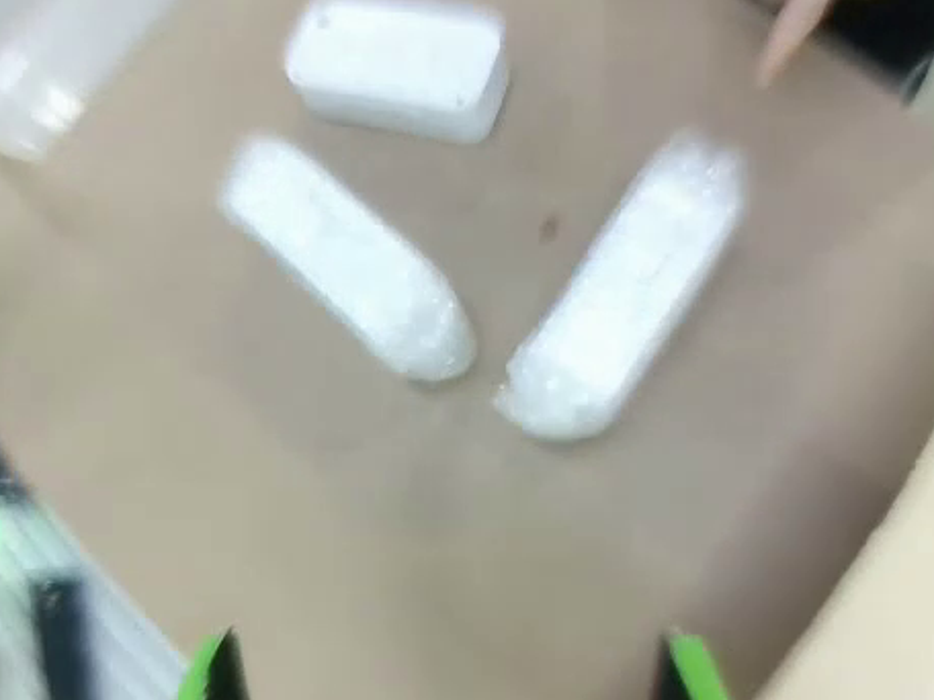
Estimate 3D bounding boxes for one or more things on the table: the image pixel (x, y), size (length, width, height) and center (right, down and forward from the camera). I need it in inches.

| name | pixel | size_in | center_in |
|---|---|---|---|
| bubble-wrapped white package | [379, 287] | [6.8, 2.1, 3.1] | [-2.5, -1.9, 16.6] |

